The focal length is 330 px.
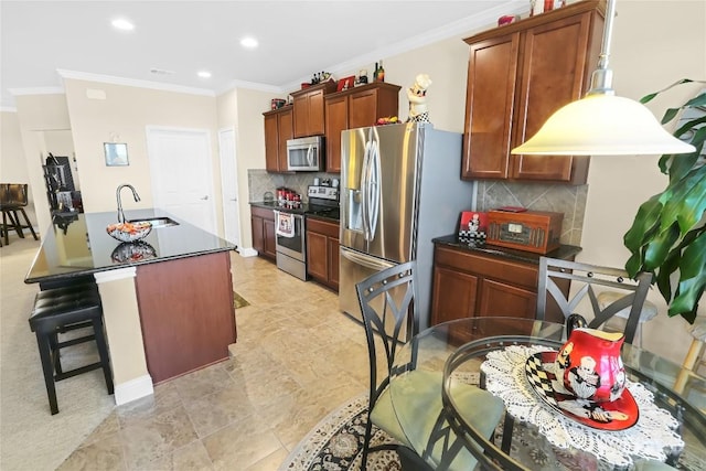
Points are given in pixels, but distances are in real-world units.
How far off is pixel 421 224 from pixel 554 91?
124 centimetres

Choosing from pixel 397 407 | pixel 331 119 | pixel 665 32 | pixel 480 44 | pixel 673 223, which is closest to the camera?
pixel 397 407

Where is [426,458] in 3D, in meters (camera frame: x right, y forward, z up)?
(0.23, 1.04, -0.71)

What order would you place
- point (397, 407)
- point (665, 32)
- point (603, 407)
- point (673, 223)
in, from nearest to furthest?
point (603, 407) → point (397, 407) → point (673, 223) → point (665, 32)

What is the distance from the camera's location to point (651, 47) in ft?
6.61

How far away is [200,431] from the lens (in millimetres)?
1862

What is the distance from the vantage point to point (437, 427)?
1185mm

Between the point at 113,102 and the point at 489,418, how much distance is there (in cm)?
593

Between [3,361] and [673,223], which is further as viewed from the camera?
[3,361]

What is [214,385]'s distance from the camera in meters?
2.25

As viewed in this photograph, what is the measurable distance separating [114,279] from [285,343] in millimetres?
1360

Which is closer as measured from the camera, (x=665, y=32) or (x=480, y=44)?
(x=665, y=32)

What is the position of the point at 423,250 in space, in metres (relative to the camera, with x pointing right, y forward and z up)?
(0.56, 2.63, -0.12)

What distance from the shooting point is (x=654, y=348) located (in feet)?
7.03

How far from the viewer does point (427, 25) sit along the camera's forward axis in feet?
9.83

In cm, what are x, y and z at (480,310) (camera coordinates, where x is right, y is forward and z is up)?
(96, 246, -56)

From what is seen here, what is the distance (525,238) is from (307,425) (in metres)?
1.90

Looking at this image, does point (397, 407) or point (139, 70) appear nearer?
point (397, 407)

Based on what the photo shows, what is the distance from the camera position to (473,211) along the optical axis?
2.99 m

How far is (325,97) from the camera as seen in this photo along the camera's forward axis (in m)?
4.00

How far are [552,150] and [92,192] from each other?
19.0 ft

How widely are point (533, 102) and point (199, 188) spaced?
525 centimetres

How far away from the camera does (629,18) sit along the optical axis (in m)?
2.07
